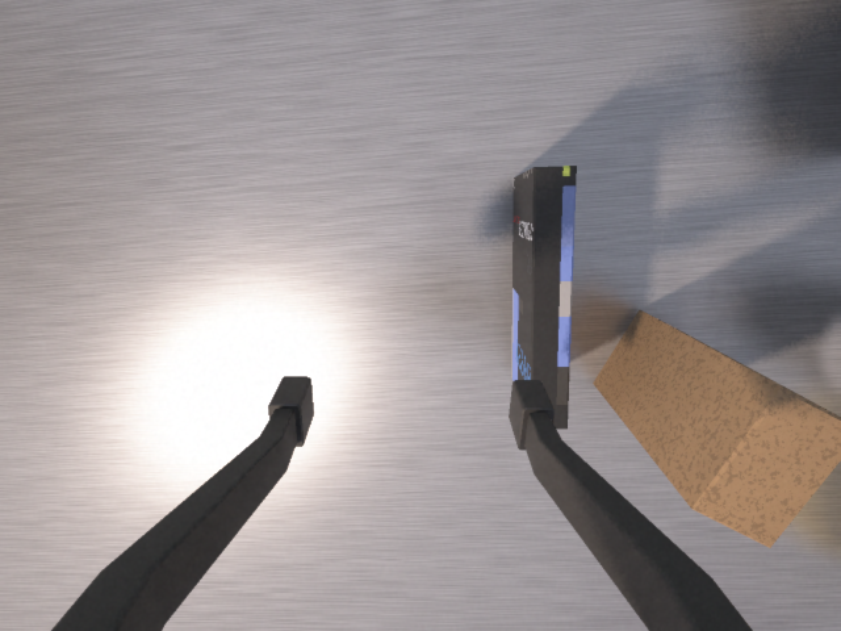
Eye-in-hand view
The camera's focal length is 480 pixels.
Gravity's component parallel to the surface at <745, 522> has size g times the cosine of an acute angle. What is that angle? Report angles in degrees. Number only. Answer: 90
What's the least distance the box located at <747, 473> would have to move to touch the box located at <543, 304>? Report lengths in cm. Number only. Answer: 2.7
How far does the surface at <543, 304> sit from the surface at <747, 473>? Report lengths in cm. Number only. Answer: 8.1
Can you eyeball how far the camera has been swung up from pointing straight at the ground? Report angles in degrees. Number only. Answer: 13
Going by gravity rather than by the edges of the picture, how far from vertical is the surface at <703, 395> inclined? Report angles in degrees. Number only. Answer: 0
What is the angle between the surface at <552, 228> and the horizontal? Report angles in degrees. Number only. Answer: 0
